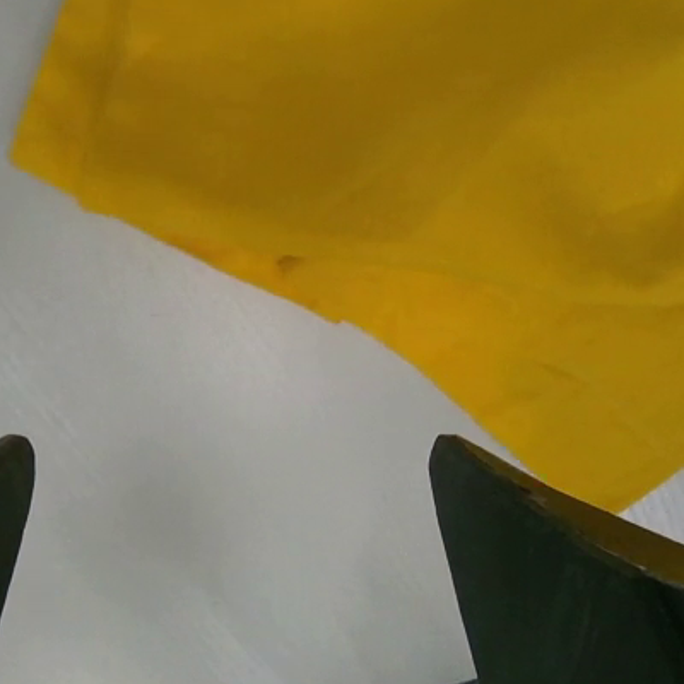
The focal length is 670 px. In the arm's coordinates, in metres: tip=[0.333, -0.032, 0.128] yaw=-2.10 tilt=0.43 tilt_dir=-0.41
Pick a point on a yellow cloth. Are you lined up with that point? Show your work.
Yellow cloth: pixel (507, 154)
Going straight down, the gripper lands at: (249, 282)
Error right in the picture ≈ 0.076 m
Error up in the picture ≈ 0.052 m
Picture right, in the arm's axes = (cos(yaw), sin(yaw)) = (cos(-2.10), sin(-2.10)) = (-0.505, -0.863)
Picture up, in the arm's axes = (-sin(yaw), cos(yaw)) = (0.863, -0.505)
Move = error right × picture right + error up × picture up = 0.076 × (-0.505, -0.863) + 0.052 × (0.863, -0.505) = (0.006, -0.092) m
Target = tip + move = (0.333, -0.032) + (0.006, -0.092) = (0.339, -0.124) m
Length of the move = √(0.006² + (-0.092)²) = 0.092 m
Lined up (within 0.02 m)? 0.092 ≥ 0.02, so no
